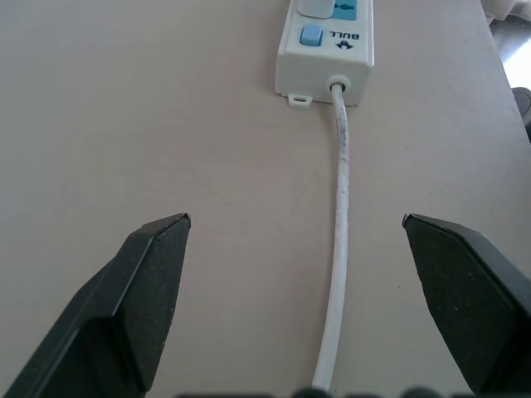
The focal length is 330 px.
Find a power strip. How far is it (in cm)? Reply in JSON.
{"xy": [323, 51], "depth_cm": 18.5}
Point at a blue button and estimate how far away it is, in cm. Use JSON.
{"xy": [312, 33], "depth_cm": 18.9}
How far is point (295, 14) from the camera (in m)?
0.205
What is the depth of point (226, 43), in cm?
24.5
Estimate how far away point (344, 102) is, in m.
0.206
